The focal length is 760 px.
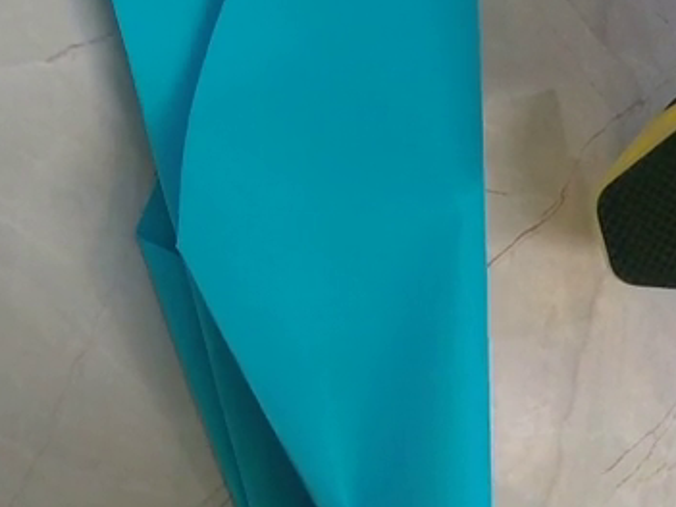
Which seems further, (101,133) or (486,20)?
(486,20)

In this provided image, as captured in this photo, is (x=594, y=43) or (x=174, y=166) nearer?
(x=174, y=166)

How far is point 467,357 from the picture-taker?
106mm

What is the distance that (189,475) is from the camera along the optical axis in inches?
3.44

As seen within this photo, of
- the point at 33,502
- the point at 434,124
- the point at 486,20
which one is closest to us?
the point at 33,502

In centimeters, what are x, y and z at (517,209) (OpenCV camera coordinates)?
(3.1, -0.7, 13.0)

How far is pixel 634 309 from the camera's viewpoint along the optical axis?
5.84 inches

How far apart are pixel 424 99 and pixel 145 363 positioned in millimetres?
52

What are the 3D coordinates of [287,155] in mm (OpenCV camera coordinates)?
(-6, -12, 92)

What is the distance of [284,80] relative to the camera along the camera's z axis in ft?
0.305

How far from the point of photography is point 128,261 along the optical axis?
0.283ft

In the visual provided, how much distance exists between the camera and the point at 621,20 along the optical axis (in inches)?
6.14

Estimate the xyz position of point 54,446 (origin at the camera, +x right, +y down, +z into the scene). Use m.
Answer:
(-0.030, 0.020, 0.079)

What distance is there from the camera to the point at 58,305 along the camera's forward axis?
0.266 ft

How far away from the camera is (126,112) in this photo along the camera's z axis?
0.088 m

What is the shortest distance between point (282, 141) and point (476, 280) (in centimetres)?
3.6

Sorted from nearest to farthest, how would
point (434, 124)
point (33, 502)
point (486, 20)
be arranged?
point (33, 502) < point (434, 124) < point (486, 20)

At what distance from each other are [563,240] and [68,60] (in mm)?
89

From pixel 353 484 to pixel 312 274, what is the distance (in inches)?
1.03

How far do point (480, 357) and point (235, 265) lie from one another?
4.1 centimetres

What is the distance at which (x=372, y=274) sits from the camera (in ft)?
0.316

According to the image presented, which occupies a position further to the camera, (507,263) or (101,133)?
(507,263)
